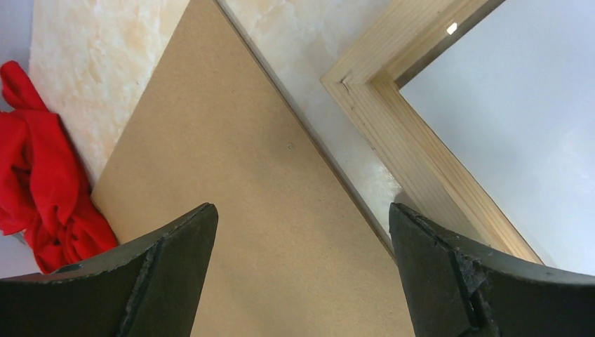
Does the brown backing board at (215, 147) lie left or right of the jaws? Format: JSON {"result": "left"}
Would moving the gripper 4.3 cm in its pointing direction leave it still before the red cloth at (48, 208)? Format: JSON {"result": true}
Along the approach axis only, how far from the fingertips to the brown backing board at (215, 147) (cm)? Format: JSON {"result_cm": 6.1}
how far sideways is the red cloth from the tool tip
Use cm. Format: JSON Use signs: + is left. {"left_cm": 25.6}
